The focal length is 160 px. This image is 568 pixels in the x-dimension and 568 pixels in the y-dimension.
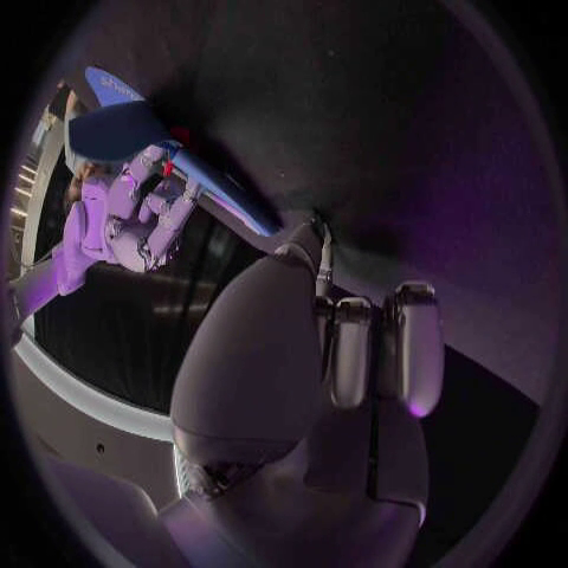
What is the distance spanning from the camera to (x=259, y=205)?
16.0cm

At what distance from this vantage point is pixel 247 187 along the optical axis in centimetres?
14.0

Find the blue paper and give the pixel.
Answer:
(143, 129)

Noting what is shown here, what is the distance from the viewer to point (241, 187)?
14.2 centimetres
